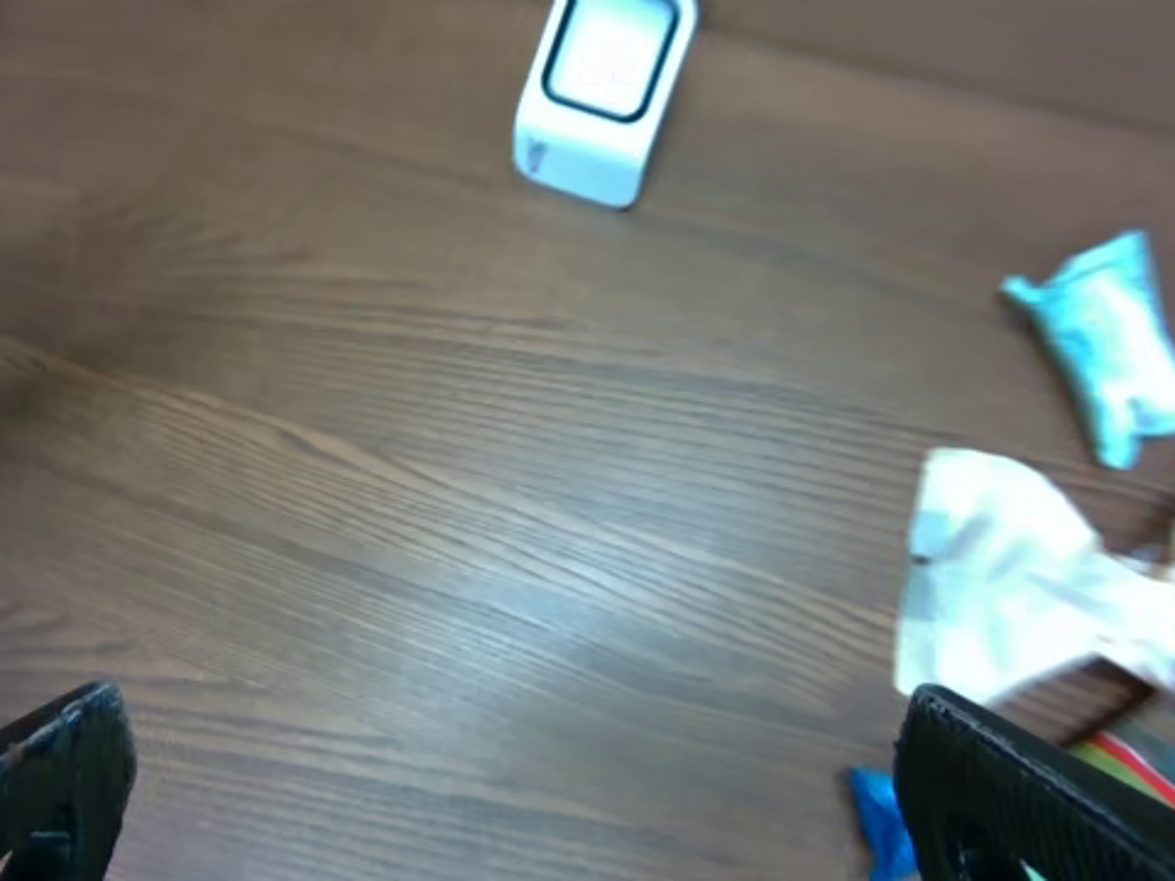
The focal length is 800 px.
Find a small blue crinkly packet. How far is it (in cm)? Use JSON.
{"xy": [1095, 309], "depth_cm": 46.5}
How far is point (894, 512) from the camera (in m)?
0.49
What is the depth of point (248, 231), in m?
0.57
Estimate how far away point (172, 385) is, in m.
0.54
